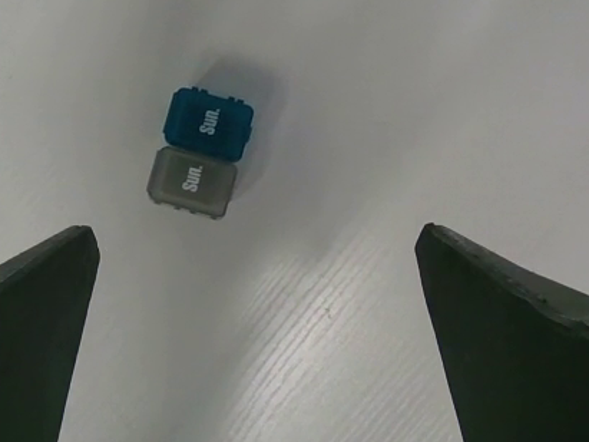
From the fingertips, the distance to the teal-blue box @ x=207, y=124 comes to thirteen centimetres.
